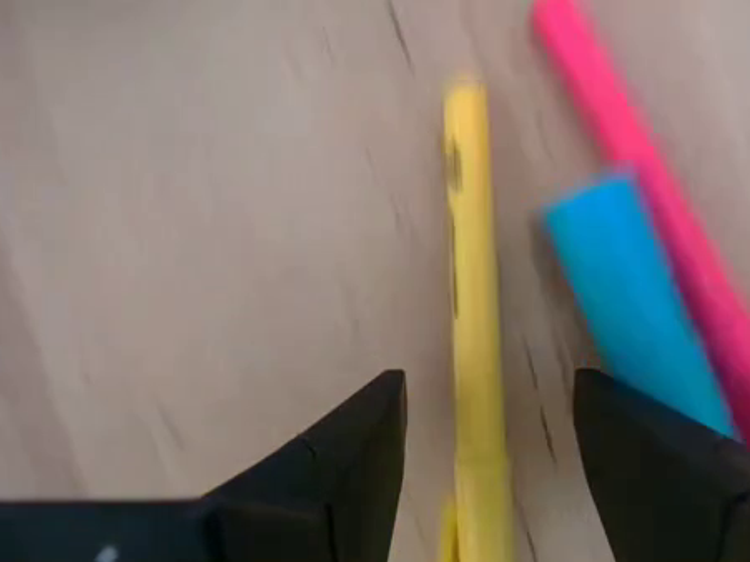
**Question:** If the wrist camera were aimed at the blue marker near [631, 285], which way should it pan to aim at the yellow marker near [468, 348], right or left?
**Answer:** left

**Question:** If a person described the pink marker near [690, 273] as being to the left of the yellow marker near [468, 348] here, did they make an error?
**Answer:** yes

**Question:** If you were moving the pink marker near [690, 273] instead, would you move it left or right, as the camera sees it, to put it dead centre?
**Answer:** left

